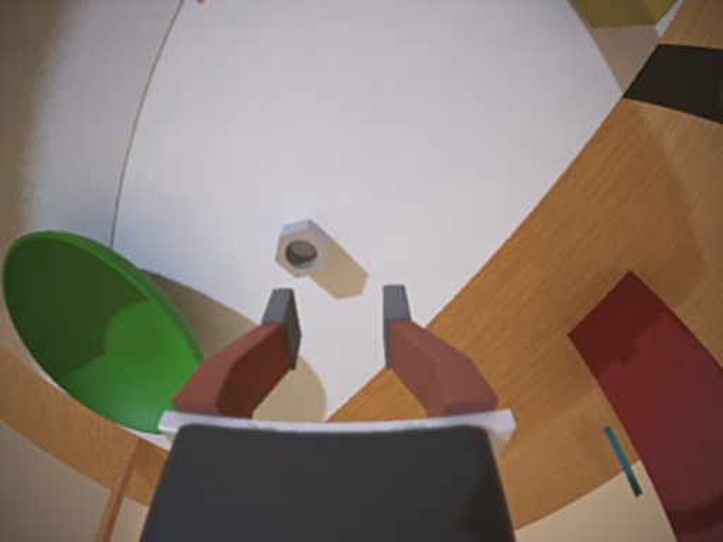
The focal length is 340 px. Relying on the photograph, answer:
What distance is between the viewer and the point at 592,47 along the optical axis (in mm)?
122

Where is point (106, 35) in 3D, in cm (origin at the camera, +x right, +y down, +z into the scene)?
(-13.4, -12.4, 11.1)

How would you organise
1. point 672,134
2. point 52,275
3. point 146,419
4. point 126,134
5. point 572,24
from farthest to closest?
point 672,134
point 146,419
point 52,275
point 126,134
point 572,24

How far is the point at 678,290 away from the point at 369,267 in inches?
75.38

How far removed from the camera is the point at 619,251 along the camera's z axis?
42.39 inches

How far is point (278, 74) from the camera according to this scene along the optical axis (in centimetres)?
13.5

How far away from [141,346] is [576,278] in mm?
1363

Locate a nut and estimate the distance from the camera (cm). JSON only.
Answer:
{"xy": [297, 260], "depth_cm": 18.0}

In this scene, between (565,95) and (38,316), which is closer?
(565,95)

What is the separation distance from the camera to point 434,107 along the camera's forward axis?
0.145m

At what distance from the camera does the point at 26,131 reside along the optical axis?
0.129 metres

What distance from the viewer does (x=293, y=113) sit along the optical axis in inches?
5.72

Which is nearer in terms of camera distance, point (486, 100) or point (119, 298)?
point (486, 100)

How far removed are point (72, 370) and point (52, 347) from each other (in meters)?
0.026

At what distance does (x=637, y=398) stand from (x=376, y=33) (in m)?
1.329

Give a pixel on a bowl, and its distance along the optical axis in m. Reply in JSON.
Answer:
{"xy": [98, 326], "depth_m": 0.206}

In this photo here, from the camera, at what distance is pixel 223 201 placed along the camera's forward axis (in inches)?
6.56

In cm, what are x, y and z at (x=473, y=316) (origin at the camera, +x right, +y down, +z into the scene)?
(41.9, 17.1, 121.0)

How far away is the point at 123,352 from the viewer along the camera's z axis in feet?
0.722
